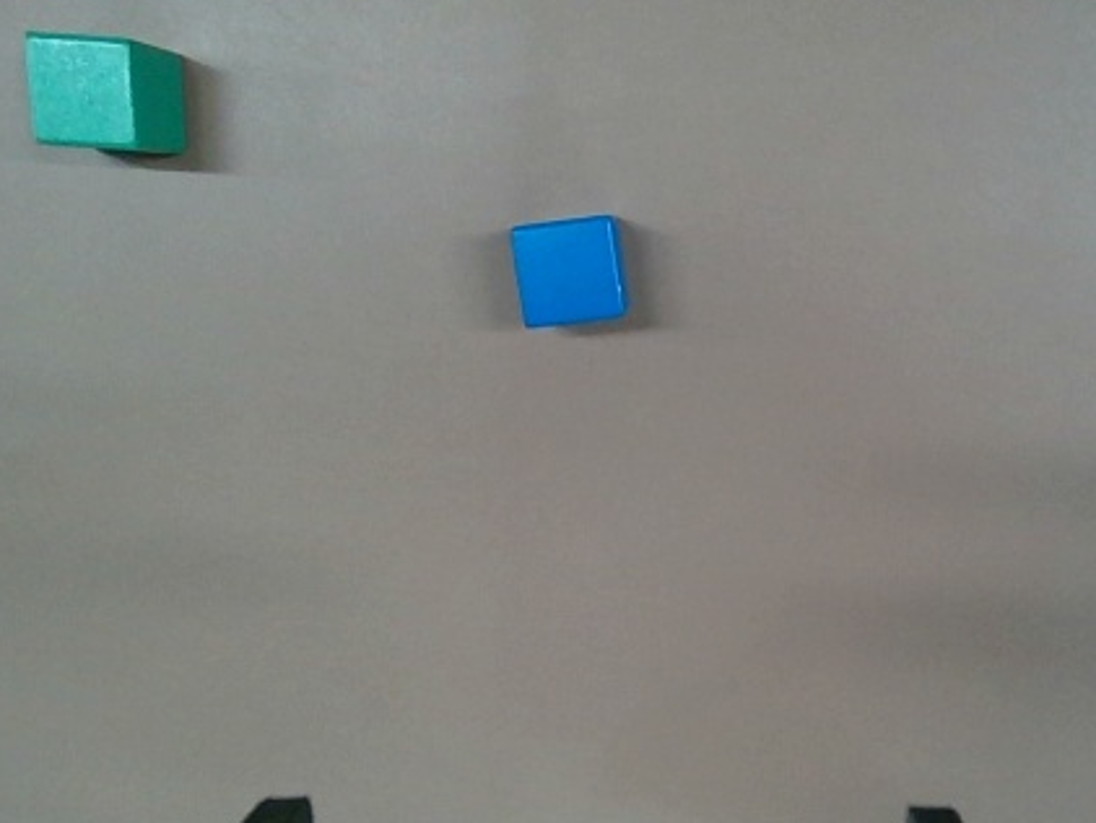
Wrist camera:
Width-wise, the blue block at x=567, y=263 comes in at 5.1cm.
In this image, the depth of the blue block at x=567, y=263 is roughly 48.8cm.
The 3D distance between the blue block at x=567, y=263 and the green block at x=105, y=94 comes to 22.7cm.
